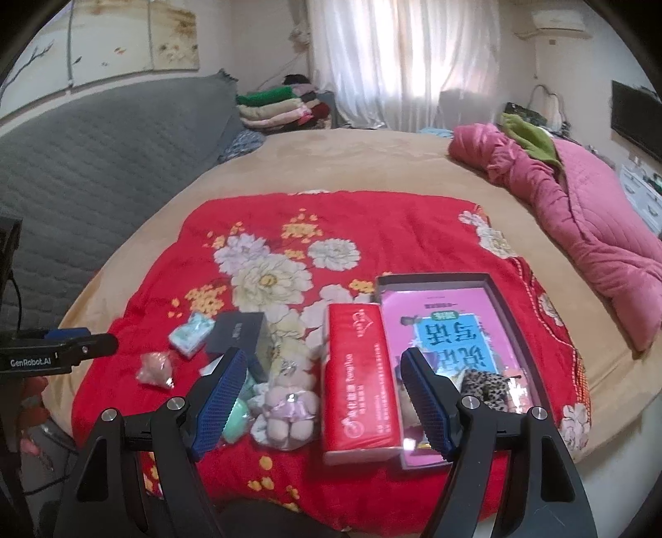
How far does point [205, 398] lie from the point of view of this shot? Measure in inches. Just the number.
3.0
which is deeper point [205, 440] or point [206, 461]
point [206, 461]
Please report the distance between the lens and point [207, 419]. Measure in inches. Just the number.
2.8
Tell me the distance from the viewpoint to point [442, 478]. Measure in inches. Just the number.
8.2
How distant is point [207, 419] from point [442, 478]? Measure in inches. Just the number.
11.3
